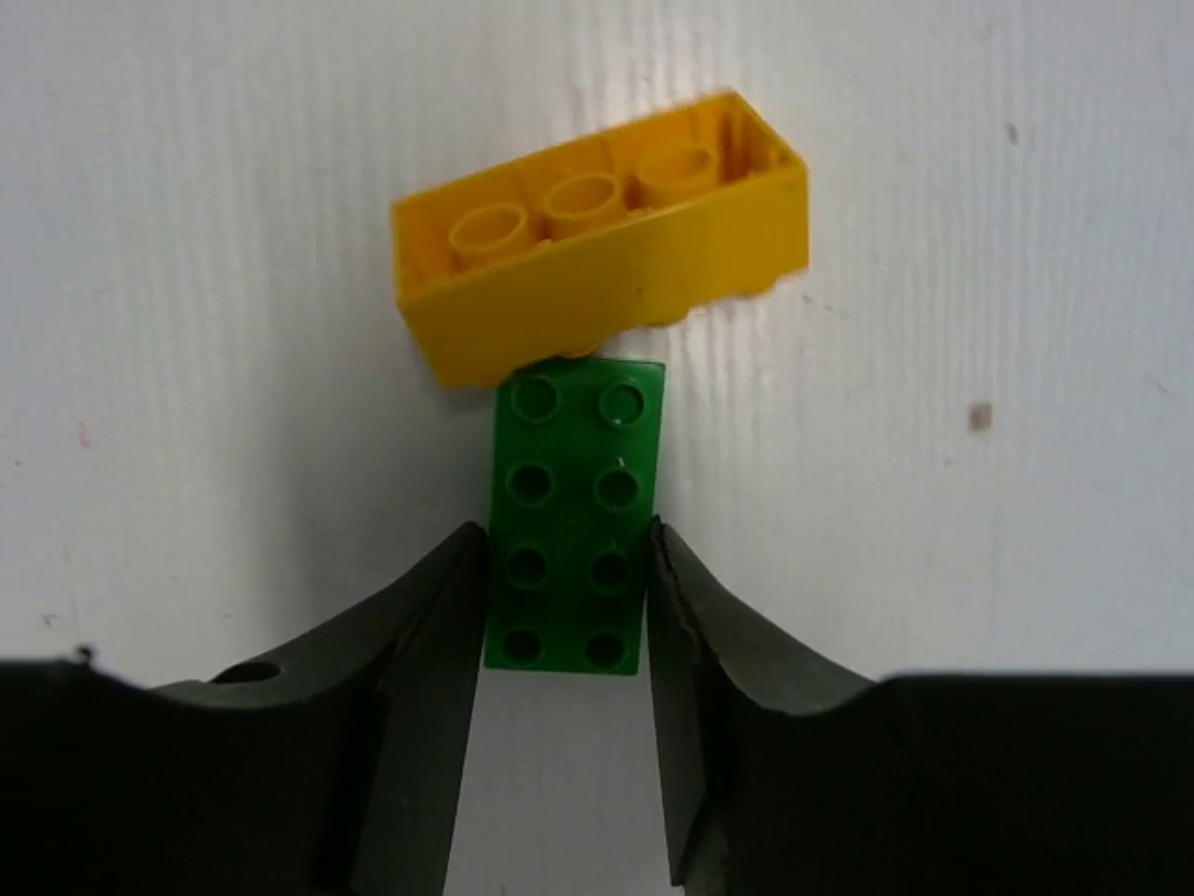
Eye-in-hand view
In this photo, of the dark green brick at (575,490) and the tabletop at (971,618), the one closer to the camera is the dark green brick.
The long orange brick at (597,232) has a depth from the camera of 4 inches.
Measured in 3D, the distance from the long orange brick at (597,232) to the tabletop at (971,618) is 5 inches.
